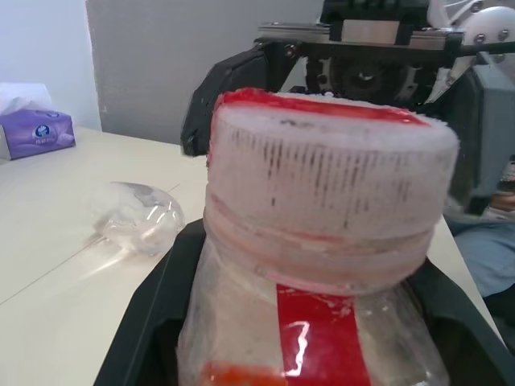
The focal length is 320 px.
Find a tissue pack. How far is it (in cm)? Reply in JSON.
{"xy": [29, 132], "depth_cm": 52.5}
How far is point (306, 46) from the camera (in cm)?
13.2
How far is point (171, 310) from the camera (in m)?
0.06
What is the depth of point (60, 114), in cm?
57.2
